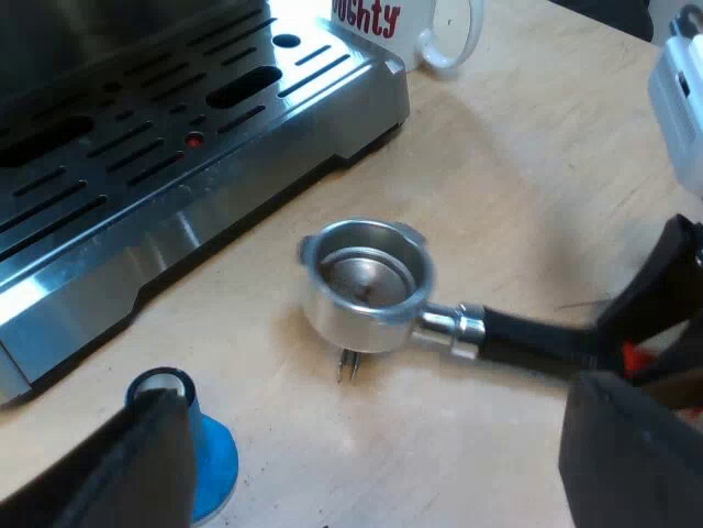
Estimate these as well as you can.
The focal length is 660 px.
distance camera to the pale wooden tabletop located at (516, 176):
45.9 cm
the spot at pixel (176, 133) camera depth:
36.6 cm
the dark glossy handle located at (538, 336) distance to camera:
33.0 cm
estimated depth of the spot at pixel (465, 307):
33.5 cm
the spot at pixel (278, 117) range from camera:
38.4 cm
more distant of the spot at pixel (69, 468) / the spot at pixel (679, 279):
The spot at pixel (679, 279)
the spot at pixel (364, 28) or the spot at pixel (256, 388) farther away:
The spot at pixel (364, 28)
